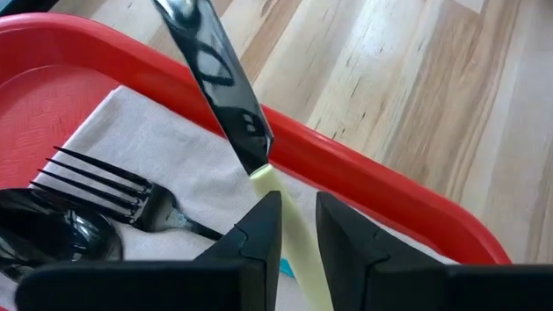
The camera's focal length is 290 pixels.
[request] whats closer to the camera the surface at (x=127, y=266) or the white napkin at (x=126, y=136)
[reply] the surface at (x=127, y=266)
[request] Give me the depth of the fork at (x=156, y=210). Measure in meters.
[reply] 0.155 m
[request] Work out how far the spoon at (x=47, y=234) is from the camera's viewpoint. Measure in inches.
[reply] 5.1 in
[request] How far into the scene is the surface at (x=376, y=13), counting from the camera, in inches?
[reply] 8.8 in
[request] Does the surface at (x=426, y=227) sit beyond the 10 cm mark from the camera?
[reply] yes
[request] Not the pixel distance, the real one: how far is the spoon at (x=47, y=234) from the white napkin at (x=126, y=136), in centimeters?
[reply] 6.0 cm
